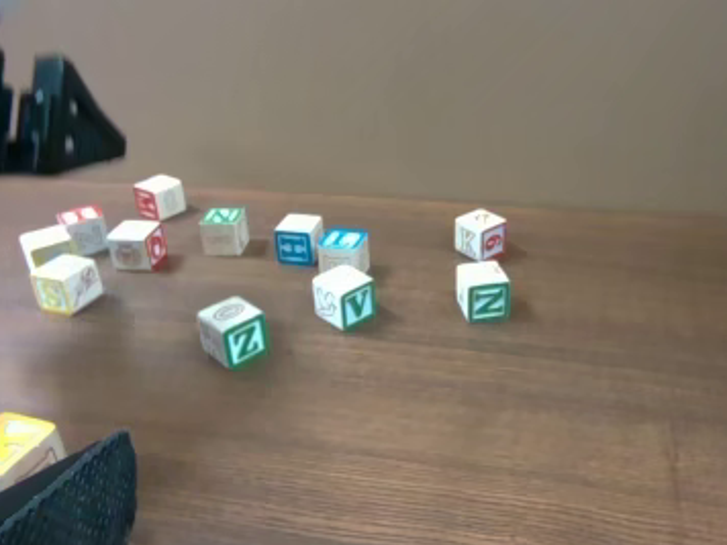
- To check whether a tray fits between them, you run a ruler from the top block @ 160,192 toward the pale cube @ 342,286. Which way in the picture does it point, left or right?
- Right
- To bring the pale cube @ 342,286 toward the yellow cube @ 9,450, should the gripper drag it rightward in the image?
- No
- With pixel rows counted downward from the top edge, which has the larger row number, the yellow cube @ 9,450 or the pale cube @ 342,286?
- The yellow cube
